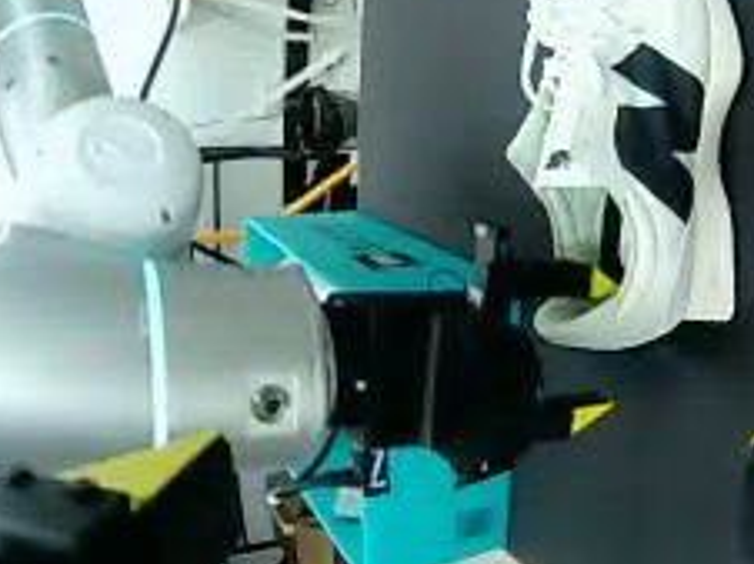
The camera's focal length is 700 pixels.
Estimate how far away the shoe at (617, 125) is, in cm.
43.4
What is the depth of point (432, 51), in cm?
75.5
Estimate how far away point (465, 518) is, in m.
0.628
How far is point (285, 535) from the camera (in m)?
3.270
